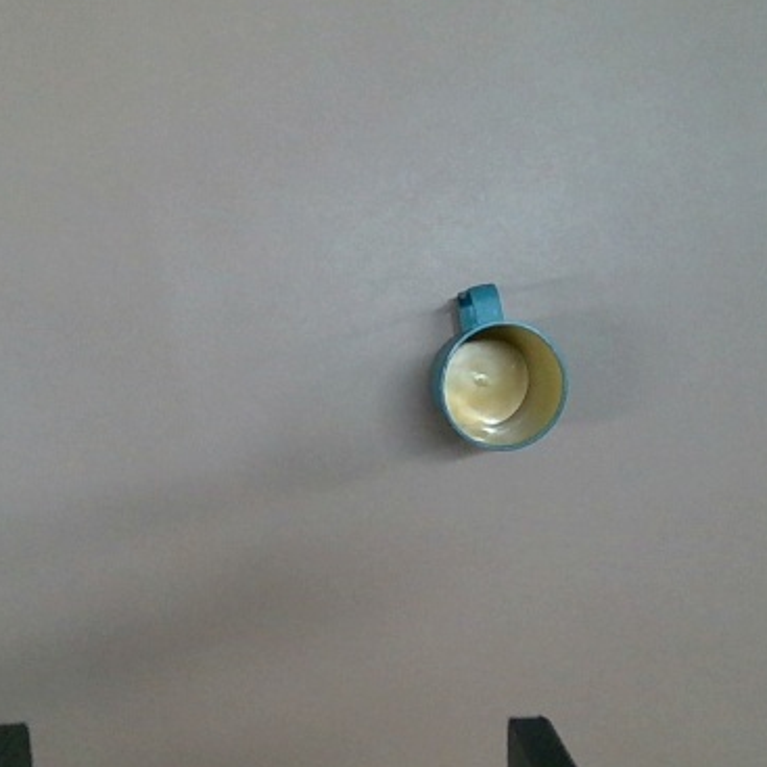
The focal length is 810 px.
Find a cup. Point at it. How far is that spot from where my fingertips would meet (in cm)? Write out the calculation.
Where the fingertips would meet: pixel (273, 732), depth ≈ 16.4 cm
Cup: pixel (500, 381), depth ≈ 60.6 cm
Forward = object depth − fingertip depth = 60.6 − 16.4 = 44.2 cm
Right of the fingertips ≈ 14.1 cm
Down from the fingertips ≈ -10.2 cm
Total distance = √(forward² + right² + down²) = √(44.2² + 14.1² + (-10.2)²) = 47.5 cm
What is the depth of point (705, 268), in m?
0.59
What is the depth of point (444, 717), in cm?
64.2
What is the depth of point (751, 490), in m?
0.61
